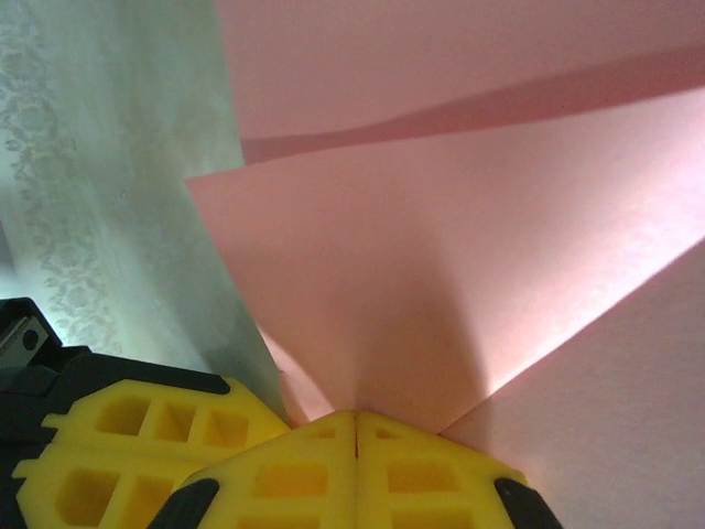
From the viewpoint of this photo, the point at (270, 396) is one hundred twenty-two millimetres away.
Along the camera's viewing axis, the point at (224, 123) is one hundred three millimetres out.
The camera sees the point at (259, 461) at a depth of sixty-nine millimetres.
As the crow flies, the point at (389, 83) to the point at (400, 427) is sixty millimetres.
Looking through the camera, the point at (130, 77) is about one hundred thirty-four millimetres away.
